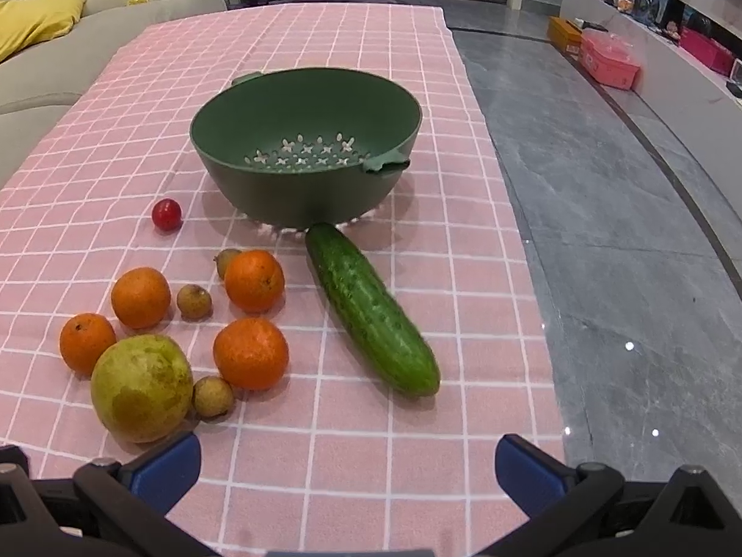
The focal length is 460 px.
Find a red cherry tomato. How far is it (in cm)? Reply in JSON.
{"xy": [167, 215], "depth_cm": 37.0}
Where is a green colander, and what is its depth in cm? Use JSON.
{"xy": [300, 146], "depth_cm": 44.7}
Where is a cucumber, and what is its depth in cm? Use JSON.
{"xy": [391, 342], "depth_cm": 27.1}
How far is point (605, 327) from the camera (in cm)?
81.5
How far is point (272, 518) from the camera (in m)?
0.242
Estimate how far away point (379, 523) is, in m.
0.241
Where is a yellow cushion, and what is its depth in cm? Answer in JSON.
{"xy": [38, 16], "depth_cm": 82.6}
